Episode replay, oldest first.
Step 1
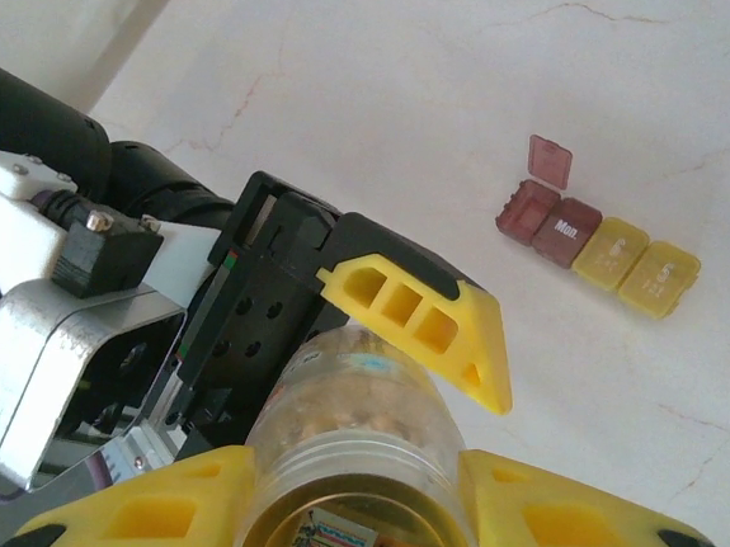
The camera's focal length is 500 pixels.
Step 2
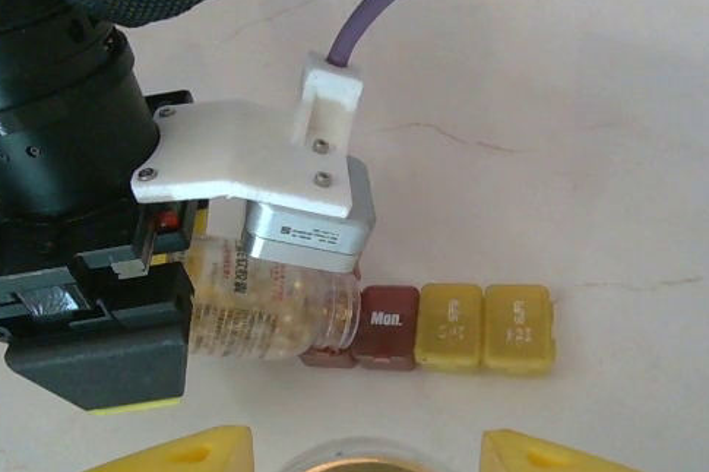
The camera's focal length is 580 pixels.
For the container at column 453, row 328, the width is 1.1 inches.
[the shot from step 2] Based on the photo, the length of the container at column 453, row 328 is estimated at 1.6 inches.
